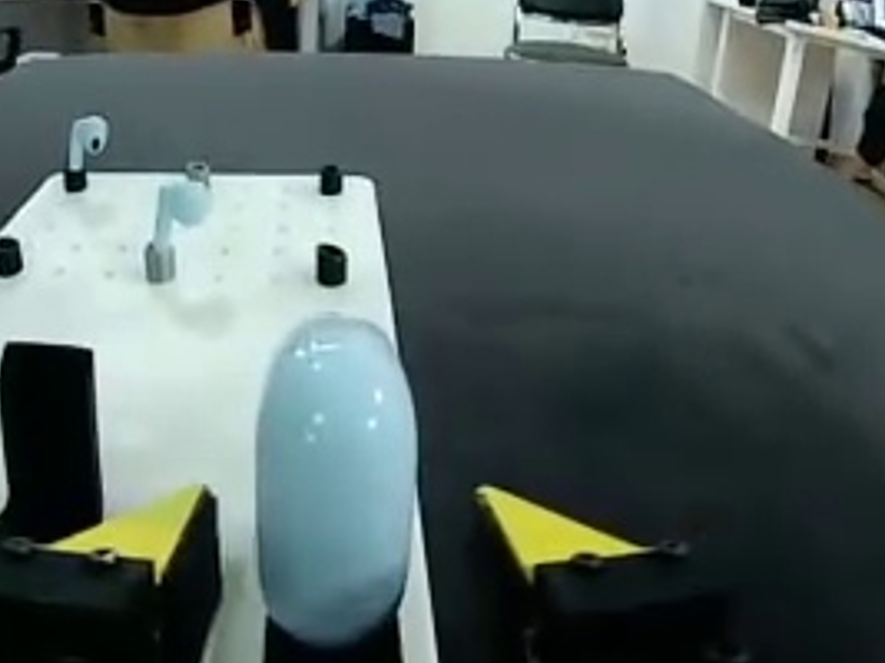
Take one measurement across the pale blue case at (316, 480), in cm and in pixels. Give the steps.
Real size ≈ 2.2 cm
Edge pixels: (256, 480), (415, 480)
Size in pixels = 415 − 256 = 159 px
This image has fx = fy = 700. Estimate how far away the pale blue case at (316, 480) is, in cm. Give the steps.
Depth = focal length × real size ÷ size in pixels = 700 × 2.2 ÷ 159 = 9.7 cm
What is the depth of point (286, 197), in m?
0.311
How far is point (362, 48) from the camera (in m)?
2.518
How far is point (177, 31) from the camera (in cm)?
158.3
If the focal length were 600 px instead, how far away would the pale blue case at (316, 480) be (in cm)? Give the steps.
Depth = focal length × real size ÷ size in pixels = 600 × 2.2 ÷ 159 = 8.3 cm
